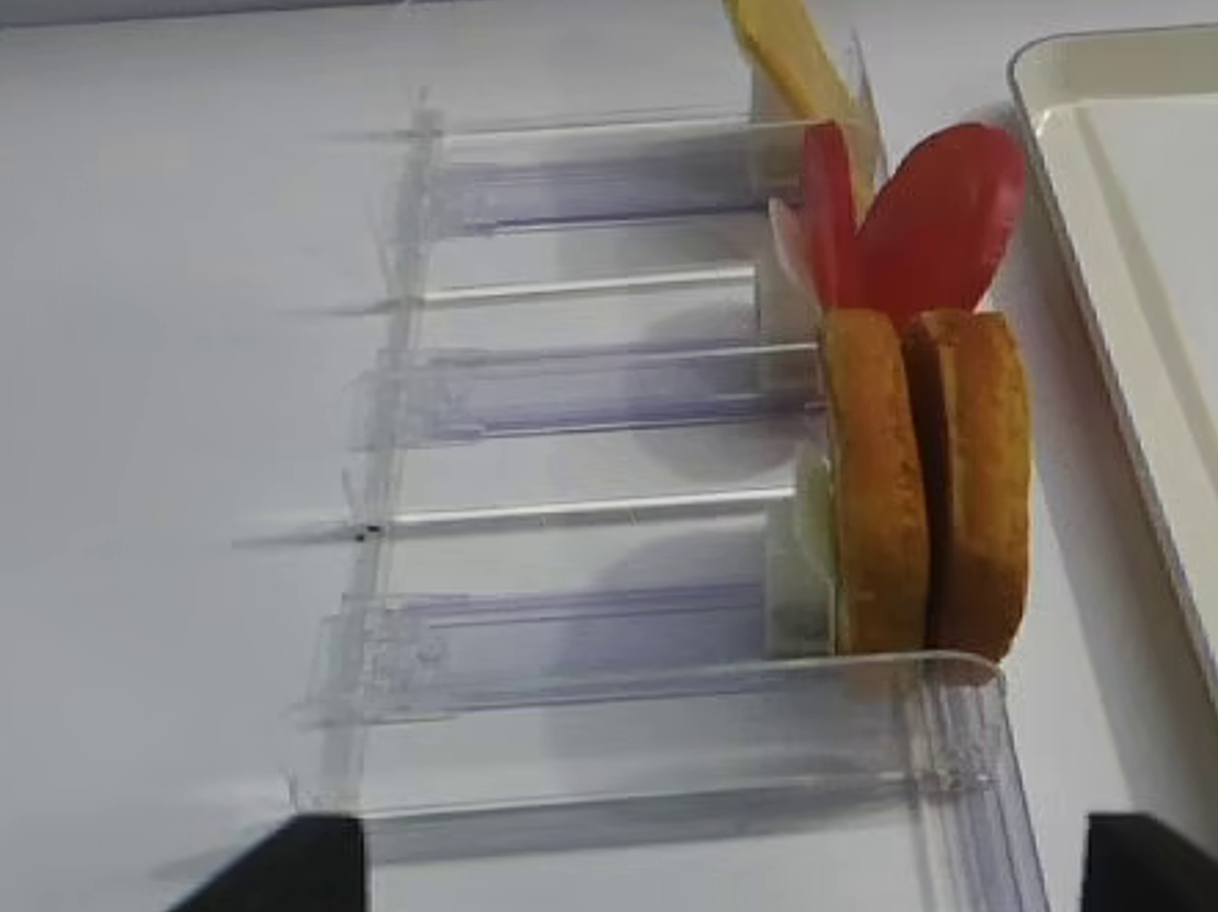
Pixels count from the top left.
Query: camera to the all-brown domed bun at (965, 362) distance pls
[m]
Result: 0.311 metres
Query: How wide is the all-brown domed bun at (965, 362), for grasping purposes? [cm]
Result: 2.3 centimetres
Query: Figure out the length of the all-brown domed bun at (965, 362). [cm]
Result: 8.2 centimetres
